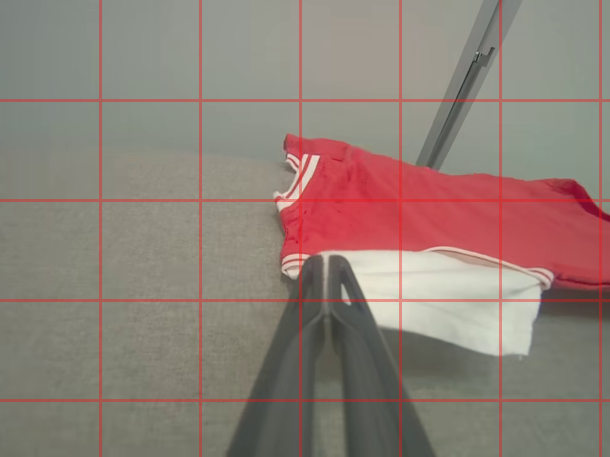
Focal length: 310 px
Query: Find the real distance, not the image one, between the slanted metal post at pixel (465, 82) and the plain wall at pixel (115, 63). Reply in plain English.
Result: ~62.0 centimeters
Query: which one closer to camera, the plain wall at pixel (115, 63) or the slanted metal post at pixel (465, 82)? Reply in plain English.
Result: The plain wall.
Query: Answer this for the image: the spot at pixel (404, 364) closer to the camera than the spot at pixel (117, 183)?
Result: Yes
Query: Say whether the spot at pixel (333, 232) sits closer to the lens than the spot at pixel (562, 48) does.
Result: Yes
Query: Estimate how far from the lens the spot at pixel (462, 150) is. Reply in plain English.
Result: Maybe 68.9 centimeters.
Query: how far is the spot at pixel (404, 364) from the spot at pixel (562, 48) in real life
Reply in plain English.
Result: I'd say 73.6 centimeters.
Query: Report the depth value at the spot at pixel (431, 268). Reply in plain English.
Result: Its depth is about 15.4 centimeters.
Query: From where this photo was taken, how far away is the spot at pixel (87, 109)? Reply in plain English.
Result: Roughly 54.3 centimeters from the viewpoint.
